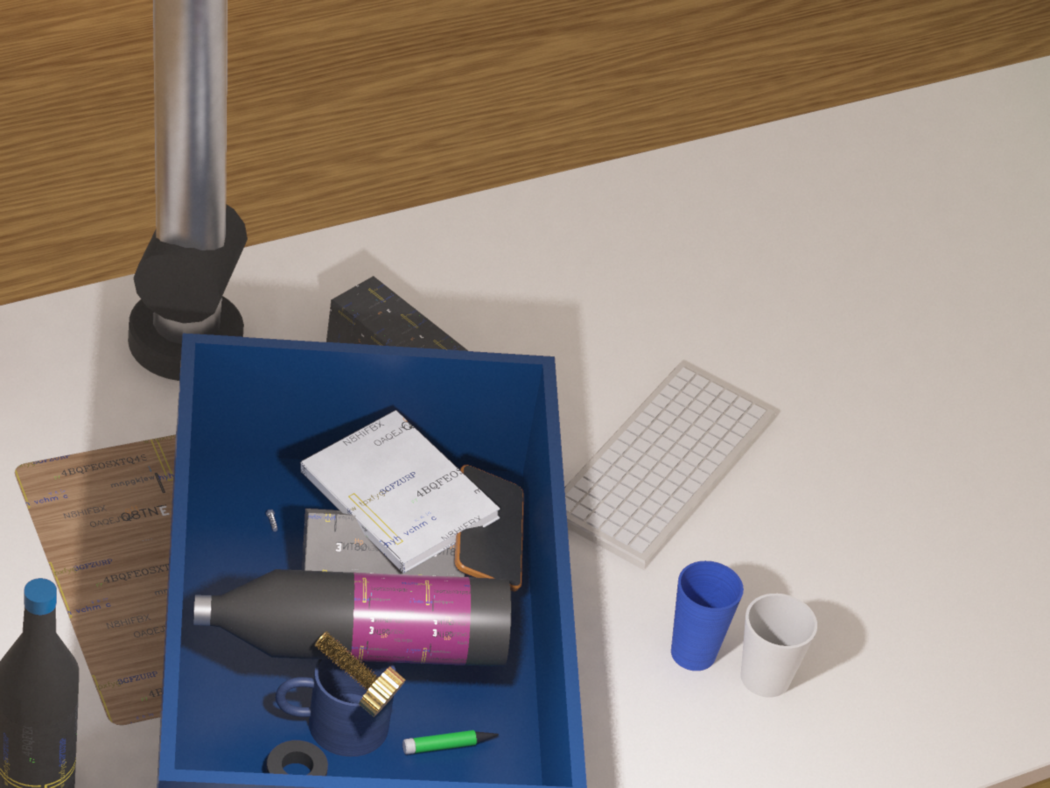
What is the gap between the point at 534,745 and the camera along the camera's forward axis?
3.063m

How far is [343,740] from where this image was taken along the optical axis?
3005mm

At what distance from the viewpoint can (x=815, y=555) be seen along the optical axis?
3.311 m

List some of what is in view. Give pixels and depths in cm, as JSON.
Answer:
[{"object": "bottle", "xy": [367, 615], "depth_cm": 294.9}, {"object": "cup", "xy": [703, 613], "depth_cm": 309.0}]

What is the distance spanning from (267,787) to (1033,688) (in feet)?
2.948

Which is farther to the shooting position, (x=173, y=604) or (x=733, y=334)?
(x=733, y=334)

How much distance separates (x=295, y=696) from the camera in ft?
10.068

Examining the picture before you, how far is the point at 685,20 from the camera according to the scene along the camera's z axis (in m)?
5.189

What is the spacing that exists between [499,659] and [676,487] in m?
0.435

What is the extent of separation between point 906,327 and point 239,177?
4.860 ft

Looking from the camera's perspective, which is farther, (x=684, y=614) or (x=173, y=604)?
(x=684, y=614)

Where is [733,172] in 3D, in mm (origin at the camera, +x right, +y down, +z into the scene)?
(262, -278, 3770)

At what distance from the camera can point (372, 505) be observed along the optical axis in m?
3.116

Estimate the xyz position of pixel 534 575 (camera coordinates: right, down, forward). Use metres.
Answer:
(0.010, 0.193, 3.191)

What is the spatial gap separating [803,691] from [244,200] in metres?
1.813

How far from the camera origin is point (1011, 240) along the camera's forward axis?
3745 millimetres

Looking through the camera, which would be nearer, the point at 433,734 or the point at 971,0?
the point at 433,734

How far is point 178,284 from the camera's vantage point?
3288 millimetres
